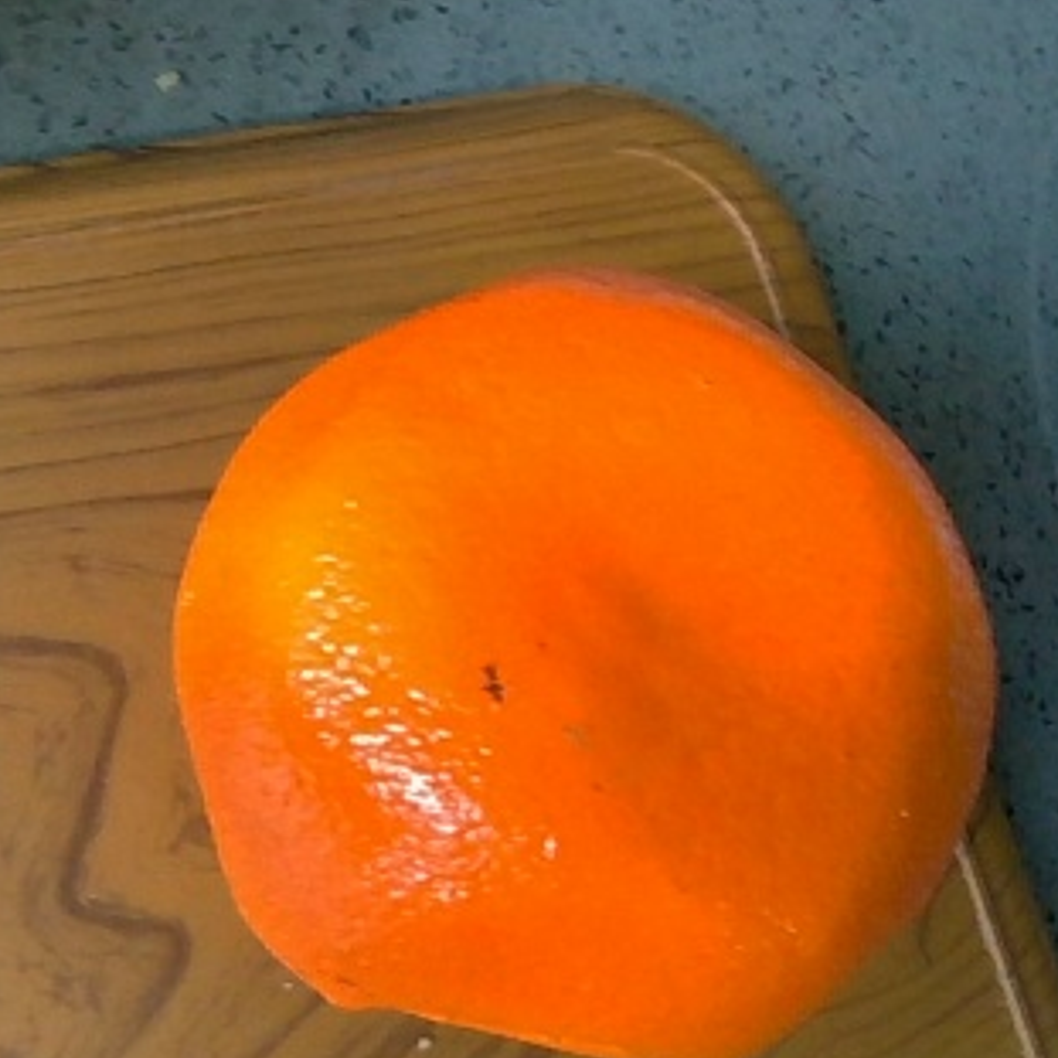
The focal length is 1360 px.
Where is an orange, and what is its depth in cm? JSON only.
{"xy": [583, 648], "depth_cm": 10.4}
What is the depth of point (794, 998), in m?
0.105
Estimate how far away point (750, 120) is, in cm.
21.0
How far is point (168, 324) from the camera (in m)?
0.166
